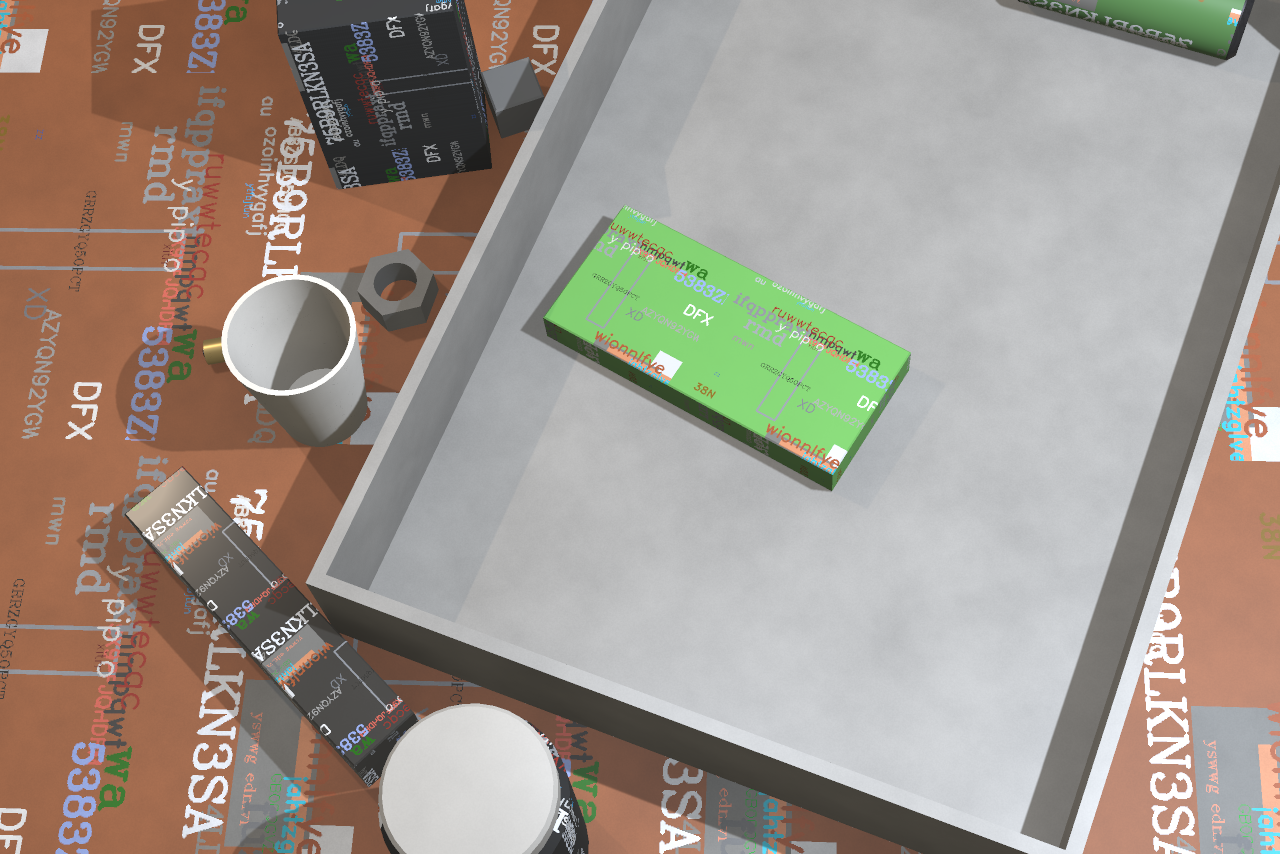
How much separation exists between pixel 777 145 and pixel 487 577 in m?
0.312

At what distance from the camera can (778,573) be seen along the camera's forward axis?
1085 mm

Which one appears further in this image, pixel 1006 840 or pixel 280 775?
pixel 280 775

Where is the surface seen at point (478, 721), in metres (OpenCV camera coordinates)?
(-0.074, 0.135, 0.934)

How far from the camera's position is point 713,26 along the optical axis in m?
1.234

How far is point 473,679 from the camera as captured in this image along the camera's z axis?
106.5cm

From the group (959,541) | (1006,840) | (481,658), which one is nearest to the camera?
(1006,840)

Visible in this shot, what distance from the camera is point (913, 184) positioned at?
117.9cm

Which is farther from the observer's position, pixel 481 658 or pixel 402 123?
pixel 402 123

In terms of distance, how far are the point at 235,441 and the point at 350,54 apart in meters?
0.226

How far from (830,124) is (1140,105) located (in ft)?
0.595

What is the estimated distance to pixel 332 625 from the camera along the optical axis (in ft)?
3.547

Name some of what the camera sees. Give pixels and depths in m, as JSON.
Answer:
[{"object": "box", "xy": [388, 86], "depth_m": 1.117}, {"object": "cup", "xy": [296, 353], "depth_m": 1.134}]

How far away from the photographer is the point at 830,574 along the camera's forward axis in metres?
1.083

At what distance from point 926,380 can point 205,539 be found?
0.401 metres

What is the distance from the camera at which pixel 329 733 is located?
3.359 ft

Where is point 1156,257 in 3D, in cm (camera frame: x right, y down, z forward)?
(29.2, -9.6, 114.9)

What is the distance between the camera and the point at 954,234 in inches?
45.80
